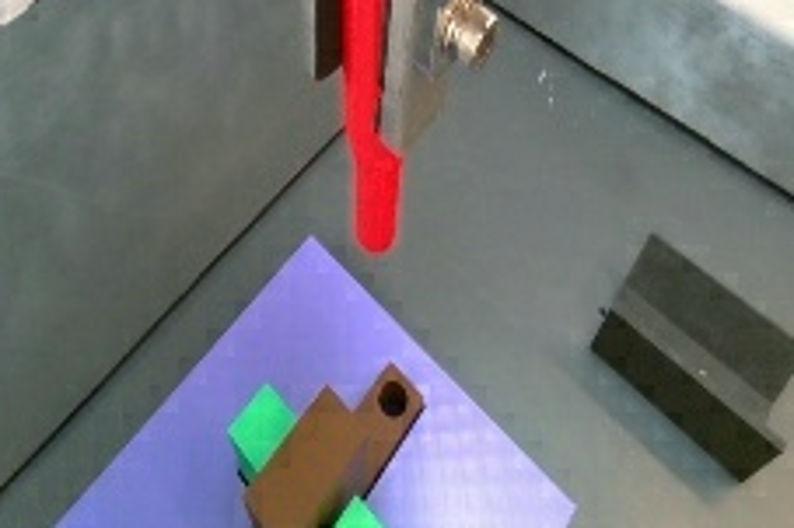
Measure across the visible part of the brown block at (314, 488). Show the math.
Actual span ≈ 4.5 cm
Opposite edges: (275, 458), (342, 509)
Span in pixels = √((342 − 275)² + (509 − 458)²) = 84 px
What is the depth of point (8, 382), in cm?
39.5
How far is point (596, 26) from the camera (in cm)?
59.1
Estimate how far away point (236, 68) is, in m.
0.493
